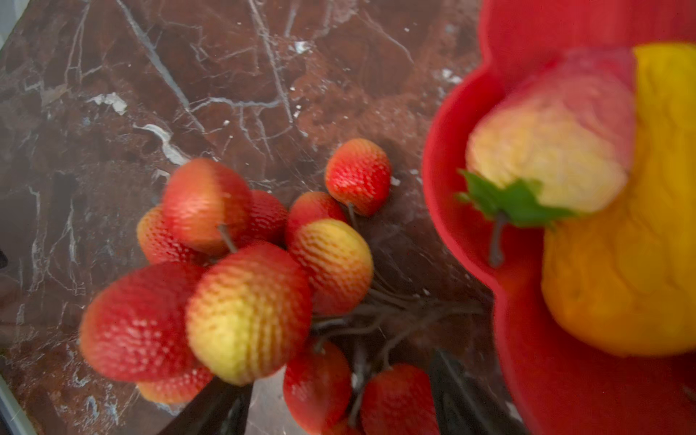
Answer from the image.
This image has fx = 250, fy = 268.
<question>For the marble located at (x=139, y=85) to end up at the fruit bowl located at (x=578, y=390), does it shift right or left?</question>
<answer>Right</answer>
<question>Down or up in the image: which way moves the gripper away from the marble located at (x=139, y=85)?</question>
<answer>Down</answer>
<question>In this photo, would you say the fruit bowl located at (x=578, y=390) is down or up from the marble located at (x=139, y=85)?</question>
<answer>Down</answer>
<question>Quick check: if the gripper pushes 30 centimeters straight ahead, do the fingertips go beyond the marble located at (x=139, y=85)? Yes or no?</question>
<answer>Yes</answer>
<question>Does the marble located at (x=139, y=85) lie farther from the camera than the fruit bowl located at (x=578, y=390), or closer to it?</question>
<answer>Farther</answer>
